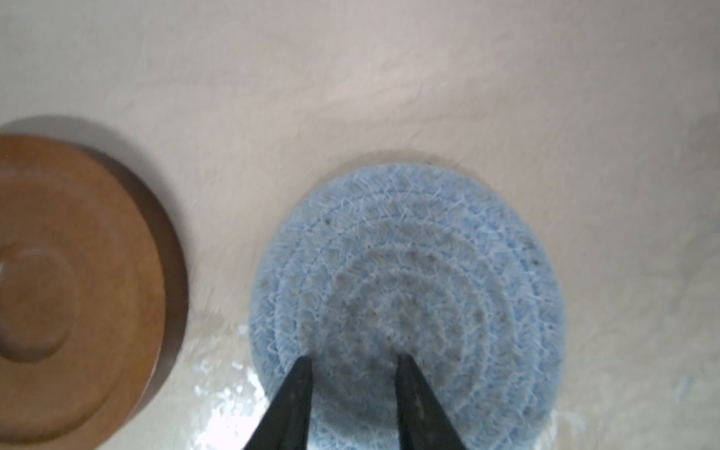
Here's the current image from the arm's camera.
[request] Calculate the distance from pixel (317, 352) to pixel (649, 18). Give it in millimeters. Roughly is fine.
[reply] Approx. 157 millimeters.
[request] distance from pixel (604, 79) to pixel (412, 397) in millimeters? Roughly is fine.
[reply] Approx. 115 millimeters.
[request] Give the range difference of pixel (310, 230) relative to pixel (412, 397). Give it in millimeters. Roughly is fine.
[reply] Approx. 25 millimeters.
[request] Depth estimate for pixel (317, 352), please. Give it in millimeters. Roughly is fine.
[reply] Approx. 105 millimeters.
